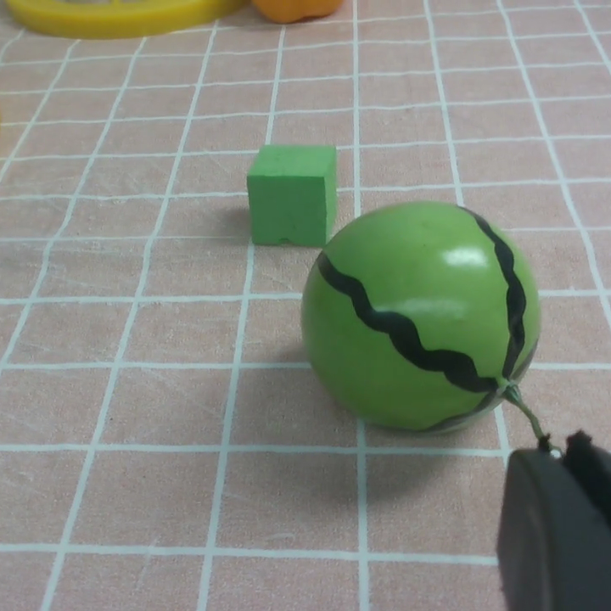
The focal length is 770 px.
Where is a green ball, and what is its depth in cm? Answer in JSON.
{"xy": [422, 313], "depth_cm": 22.7}
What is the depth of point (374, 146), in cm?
41.7
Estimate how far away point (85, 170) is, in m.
0.427
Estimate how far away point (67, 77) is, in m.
0.514
